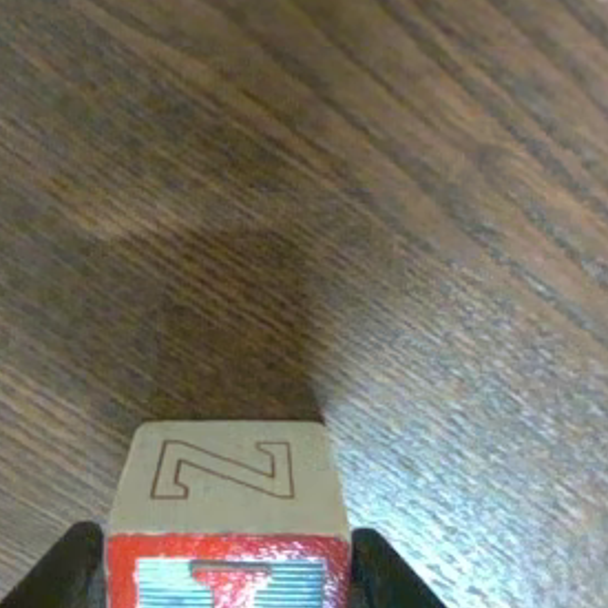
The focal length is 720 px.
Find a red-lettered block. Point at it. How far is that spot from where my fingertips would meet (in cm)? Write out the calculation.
Where the fingertips would meet: at (219, 564), depth ≈ 9.5 cm
Red-lettered block: at (231, 531), depth ≈ 8.5 cm
Forward = object depth - fingertip depth = 8.5 - 9.5 = -1.0 cm
Right of the fingertips ≈ 0.1 cm
Down from the fingertips ≈ -0.7 cm
Distance = √(forward² + right² + down²) = √((-1.0)² + 0.1² + (-0.7)²) = 1.2 cm
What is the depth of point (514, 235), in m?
0.106
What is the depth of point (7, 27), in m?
0.100
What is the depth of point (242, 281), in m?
0.109
